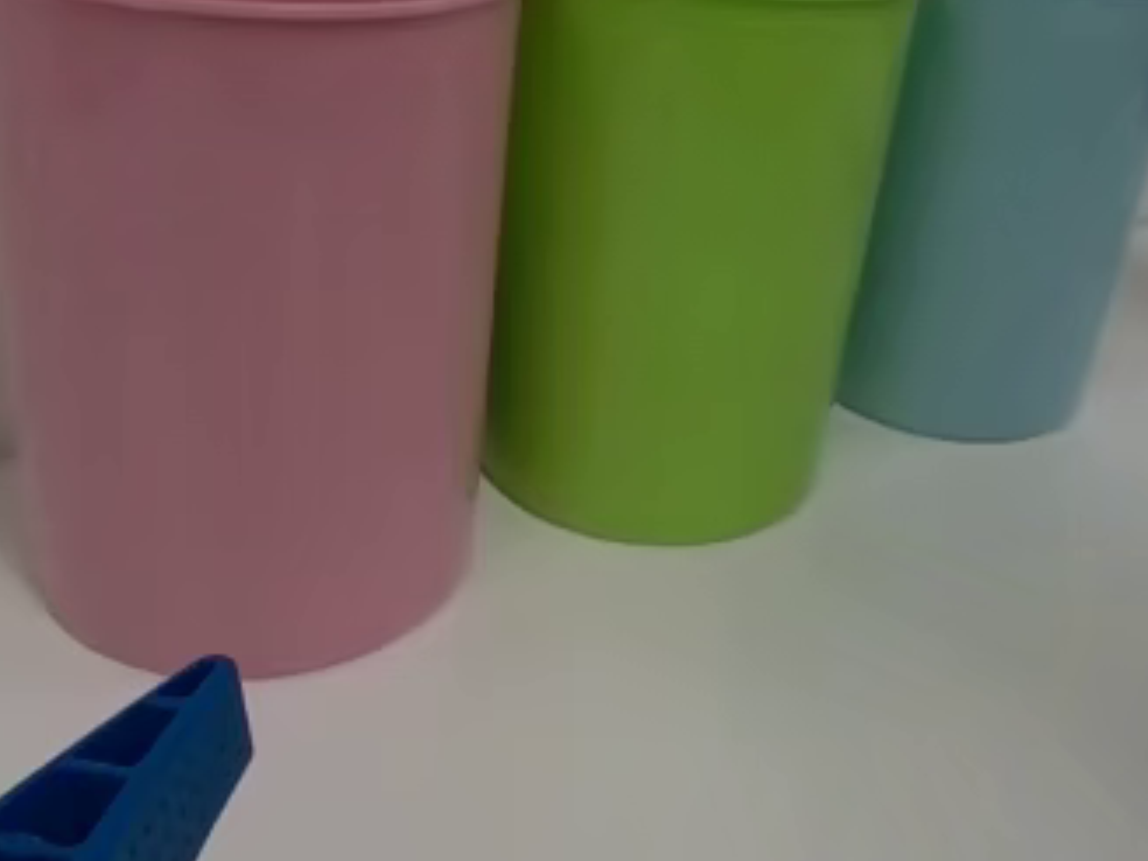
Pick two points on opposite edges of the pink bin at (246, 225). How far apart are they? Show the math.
Physical size ~ 14.0 cm
Edge pixels: (1, 278), (491, 278)
Size in pixels = 491 - 1 = 490 px
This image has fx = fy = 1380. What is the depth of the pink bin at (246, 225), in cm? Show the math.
Distance = focal length * physical size / size in pixels = 1380 * 14.0 / 490 = 39.4 cm
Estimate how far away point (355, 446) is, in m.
0.418
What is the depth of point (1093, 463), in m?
0.635
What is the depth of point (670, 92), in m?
0.456
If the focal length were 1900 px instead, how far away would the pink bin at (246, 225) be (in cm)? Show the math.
Distance = focal length * physical size / size in pixels = 1900 * 14.0 / 490 = 54.3 cm
